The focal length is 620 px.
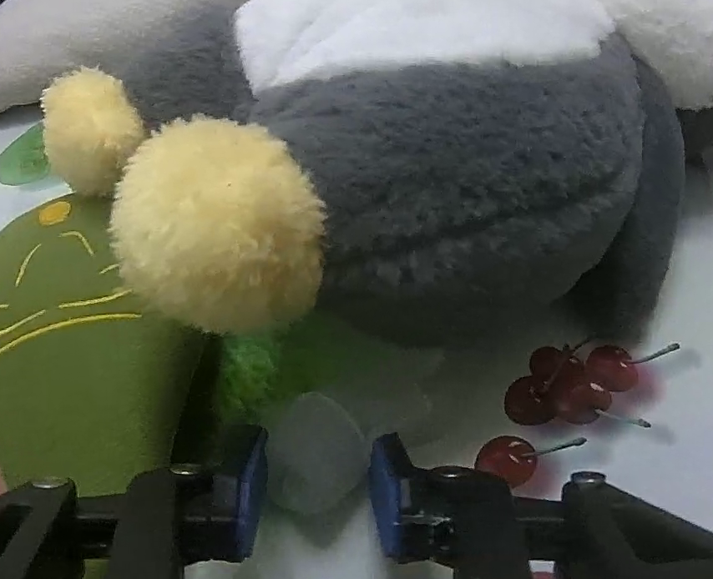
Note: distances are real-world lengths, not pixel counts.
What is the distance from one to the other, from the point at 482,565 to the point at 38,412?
0.400 feet

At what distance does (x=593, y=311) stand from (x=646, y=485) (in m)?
0.066

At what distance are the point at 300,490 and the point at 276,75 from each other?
0.115m

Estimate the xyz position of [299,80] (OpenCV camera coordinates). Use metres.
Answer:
(-0.015, -0.056, 0.160)

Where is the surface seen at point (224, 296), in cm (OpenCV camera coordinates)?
(-2.5, 0.1, 11.5)

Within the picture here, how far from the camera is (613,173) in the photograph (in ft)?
0.504

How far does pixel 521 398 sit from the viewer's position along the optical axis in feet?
0.618

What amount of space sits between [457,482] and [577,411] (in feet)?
0.296

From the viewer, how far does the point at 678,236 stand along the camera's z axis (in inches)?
9.35

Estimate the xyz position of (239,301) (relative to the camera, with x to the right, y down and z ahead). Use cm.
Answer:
(-2.2, 0.2, 11.6)

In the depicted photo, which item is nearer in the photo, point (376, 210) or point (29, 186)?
point (376, 210)

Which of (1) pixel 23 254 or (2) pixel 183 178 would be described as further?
(1) pixel 23 254

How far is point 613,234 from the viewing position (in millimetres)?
164

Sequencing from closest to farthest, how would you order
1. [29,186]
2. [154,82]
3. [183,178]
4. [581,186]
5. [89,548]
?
[89,548] → [183,178] → [581,186] → [154,82] → [29,186]

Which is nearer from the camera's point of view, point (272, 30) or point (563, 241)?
point (563, 241)

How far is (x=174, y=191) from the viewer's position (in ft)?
0.385

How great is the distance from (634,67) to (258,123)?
0.454 feet

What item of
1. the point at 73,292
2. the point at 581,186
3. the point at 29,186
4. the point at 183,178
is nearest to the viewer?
the point at 183,178

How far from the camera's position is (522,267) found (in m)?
0.142

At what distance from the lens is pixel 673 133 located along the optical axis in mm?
207

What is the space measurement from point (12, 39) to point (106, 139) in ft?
0.966

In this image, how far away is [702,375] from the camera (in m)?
0.185

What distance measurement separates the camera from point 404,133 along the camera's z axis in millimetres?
130
